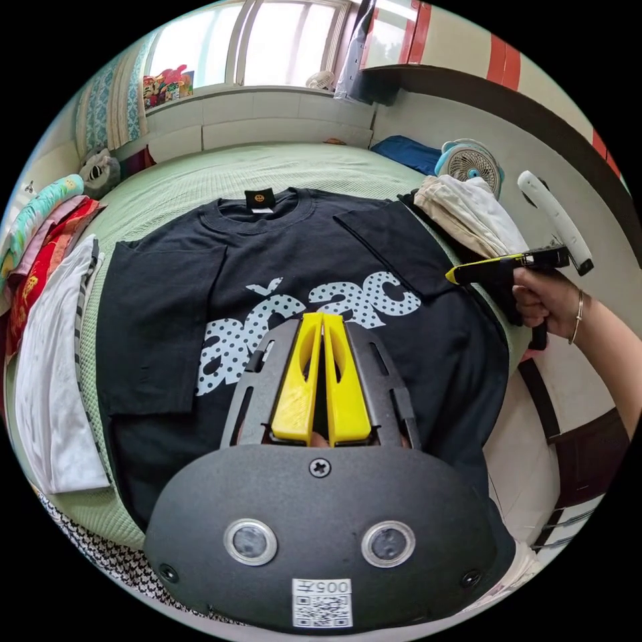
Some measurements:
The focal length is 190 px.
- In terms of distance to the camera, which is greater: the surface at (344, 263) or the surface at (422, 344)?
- the surface at (344, 263)
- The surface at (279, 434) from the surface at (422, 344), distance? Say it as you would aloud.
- eighteen centimetres
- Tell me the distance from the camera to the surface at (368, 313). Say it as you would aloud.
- twenty-one centimetres
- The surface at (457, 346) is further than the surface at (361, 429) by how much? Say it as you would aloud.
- thirteen centimetres
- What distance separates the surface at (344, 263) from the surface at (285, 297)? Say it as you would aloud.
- ten centimetres
